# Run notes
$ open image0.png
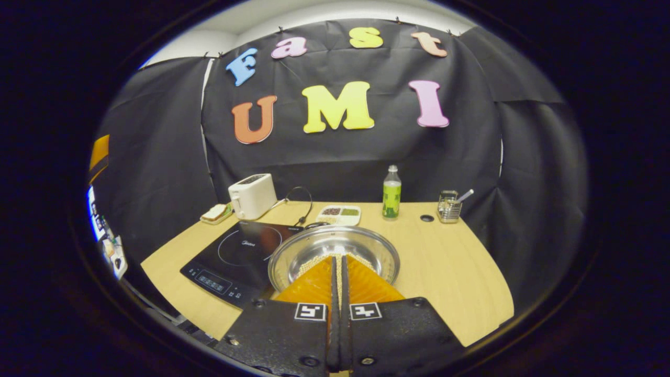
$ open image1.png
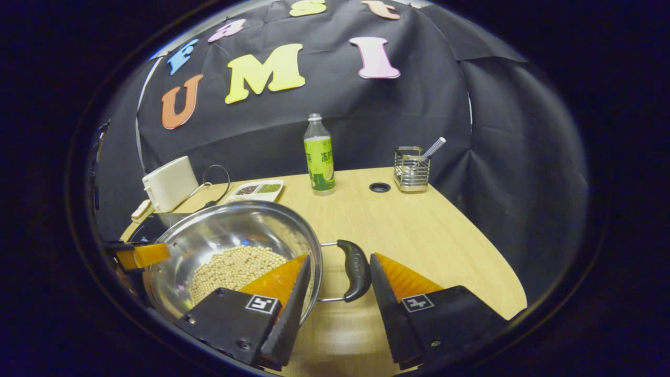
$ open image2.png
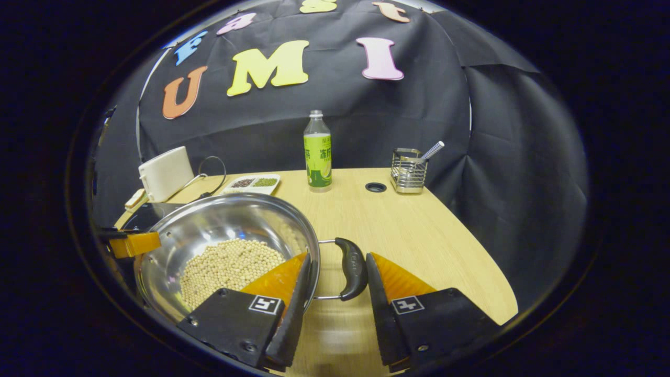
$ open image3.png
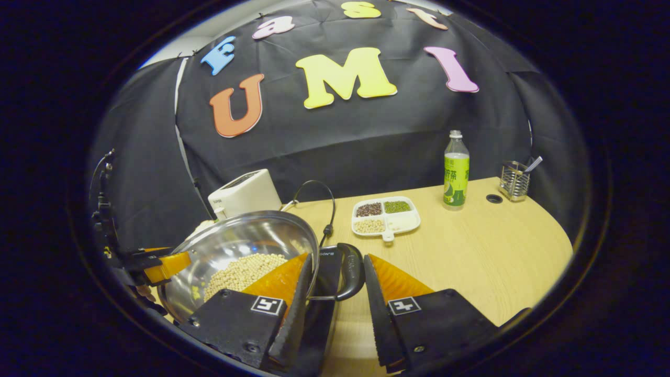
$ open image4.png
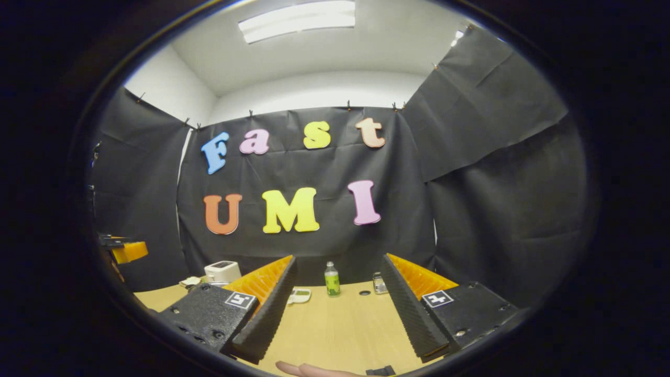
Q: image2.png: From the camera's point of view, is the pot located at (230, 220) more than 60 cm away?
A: nope
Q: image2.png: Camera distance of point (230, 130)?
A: 55.4 cm from the camera.
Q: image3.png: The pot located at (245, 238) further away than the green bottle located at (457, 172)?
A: nope
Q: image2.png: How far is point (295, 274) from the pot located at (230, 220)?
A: I'd say 18.7 cm.
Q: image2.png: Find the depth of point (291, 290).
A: 8.4 cm or so.
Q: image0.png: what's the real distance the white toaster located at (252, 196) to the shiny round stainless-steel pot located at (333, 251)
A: Best guess: 38.9 cm.
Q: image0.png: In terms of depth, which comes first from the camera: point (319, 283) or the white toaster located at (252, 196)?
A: Point (319, 283) is closer to the camera.
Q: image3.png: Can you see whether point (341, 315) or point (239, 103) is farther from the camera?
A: Point (239, 103) is farther.
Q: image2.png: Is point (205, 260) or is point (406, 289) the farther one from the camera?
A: The more distant is point (205, 260).
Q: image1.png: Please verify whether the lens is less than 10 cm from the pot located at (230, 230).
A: nope
